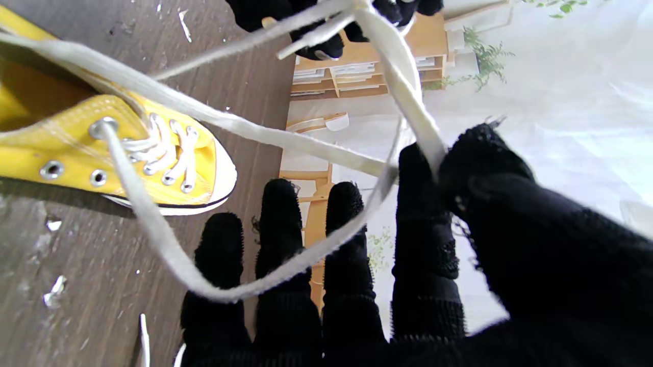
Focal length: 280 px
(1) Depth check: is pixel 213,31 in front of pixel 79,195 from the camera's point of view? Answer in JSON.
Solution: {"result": false}
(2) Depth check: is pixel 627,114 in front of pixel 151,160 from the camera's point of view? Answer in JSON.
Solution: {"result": false}
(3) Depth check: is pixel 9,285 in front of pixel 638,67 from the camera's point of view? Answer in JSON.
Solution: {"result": true}
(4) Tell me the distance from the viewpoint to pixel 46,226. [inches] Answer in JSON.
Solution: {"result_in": 6.1}
